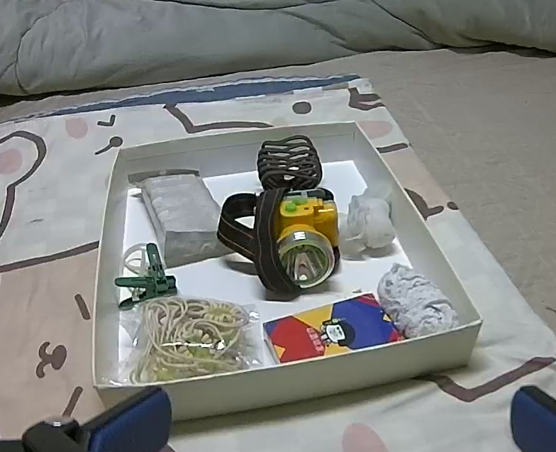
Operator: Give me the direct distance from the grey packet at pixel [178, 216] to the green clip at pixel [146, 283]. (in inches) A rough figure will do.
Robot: I'd say 3 inches.
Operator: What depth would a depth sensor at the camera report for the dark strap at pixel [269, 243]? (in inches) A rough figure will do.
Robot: It's about 16 inches away.
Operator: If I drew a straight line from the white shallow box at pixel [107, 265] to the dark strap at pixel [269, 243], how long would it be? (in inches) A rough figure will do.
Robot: I get 5 inches.
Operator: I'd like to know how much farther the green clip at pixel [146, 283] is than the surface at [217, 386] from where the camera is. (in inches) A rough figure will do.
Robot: About 4 inches further away.
